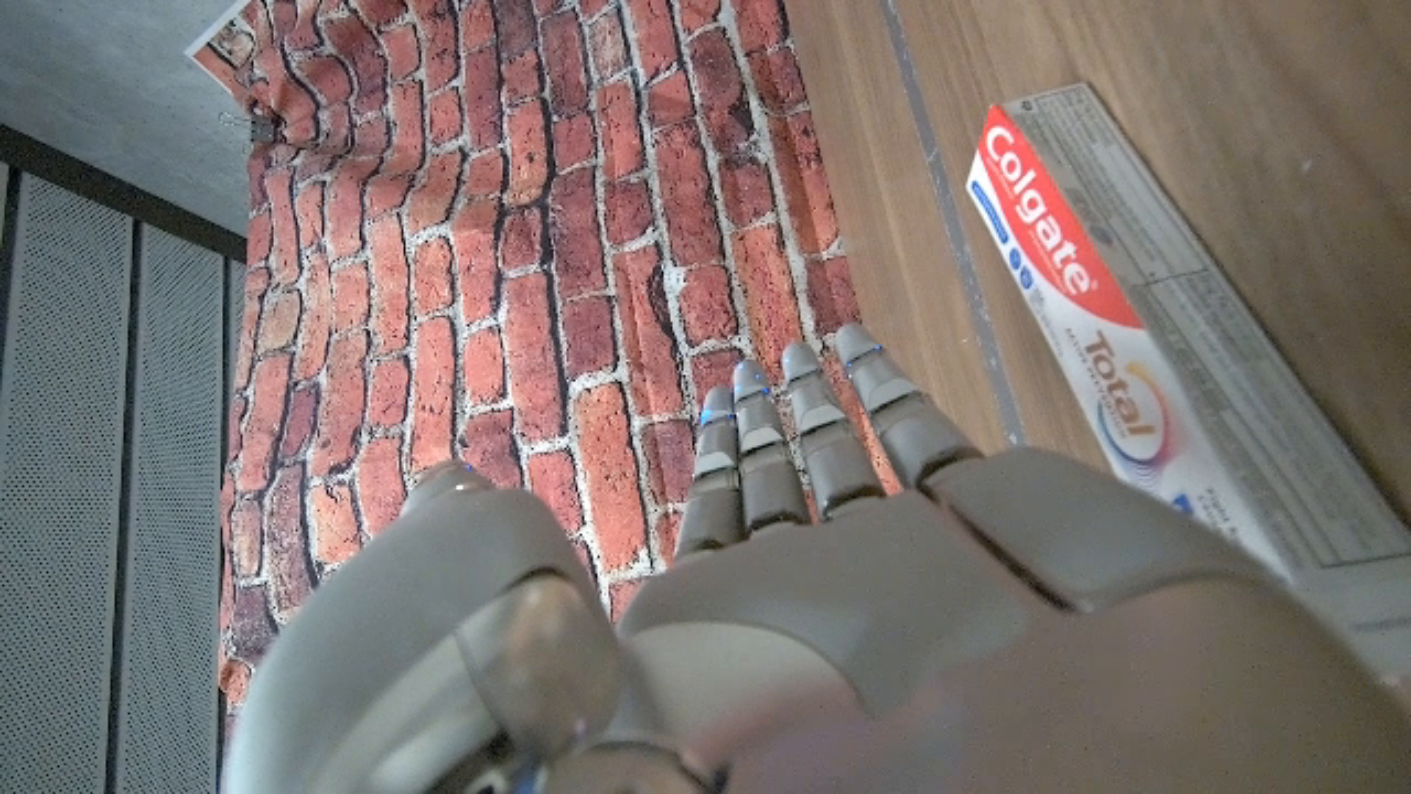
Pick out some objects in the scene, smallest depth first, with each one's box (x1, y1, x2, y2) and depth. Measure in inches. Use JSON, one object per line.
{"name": "red Colgate toothpaste box", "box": [966, 84, 1411, 677], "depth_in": 4.5}
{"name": "red brick-patterned cloth", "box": [220, 0, 858, 710], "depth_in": 23.8}

